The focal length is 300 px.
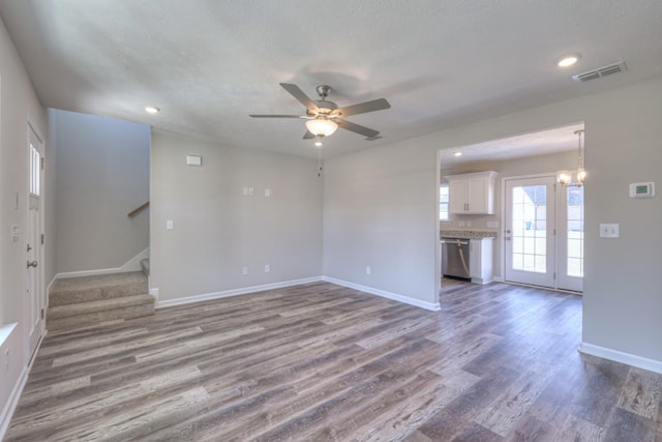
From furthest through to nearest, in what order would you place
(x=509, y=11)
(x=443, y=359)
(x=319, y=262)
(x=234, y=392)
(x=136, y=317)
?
1. (x=319, y=262)
2. (x=136, y=317)
3. (x=443, y=359)
4. (x=234, y=392)
5. (x=509, y=11)

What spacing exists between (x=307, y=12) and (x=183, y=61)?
3.85 ft

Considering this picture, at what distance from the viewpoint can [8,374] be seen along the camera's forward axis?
1.93 meters

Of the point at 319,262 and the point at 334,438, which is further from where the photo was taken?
the point at 319,262

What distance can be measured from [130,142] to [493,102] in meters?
5.60

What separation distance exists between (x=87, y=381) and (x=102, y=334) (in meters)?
1.12

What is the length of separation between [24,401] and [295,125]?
11.7ft

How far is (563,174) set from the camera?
15.8 ft

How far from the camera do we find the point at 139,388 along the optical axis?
2.34 meters

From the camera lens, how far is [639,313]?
2689 mm

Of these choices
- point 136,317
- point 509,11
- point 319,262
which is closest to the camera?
point 509,11

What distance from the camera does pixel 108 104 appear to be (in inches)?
128

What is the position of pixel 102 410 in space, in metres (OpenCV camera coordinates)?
(-1.59, 1.32, 2.07)

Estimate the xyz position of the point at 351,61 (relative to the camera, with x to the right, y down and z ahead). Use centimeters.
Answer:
(16, -126, 234)

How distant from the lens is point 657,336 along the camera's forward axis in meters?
2.60

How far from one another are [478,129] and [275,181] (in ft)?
11.4

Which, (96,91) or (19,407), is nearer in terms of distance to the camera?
(19,407)

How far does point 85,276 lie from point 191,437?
13.8ft

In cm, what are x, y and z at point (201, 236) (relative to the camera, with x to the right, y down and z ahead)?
(-209, 25, 476)

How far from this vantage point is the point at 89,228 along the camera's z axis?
4.84m

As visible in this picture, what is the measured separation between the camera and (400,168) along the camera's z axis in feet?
15.7

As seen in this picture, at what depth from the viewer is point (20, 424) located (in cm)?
190

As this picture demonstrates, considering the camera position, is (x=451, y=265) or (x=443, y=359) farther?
(x=451, y=265)
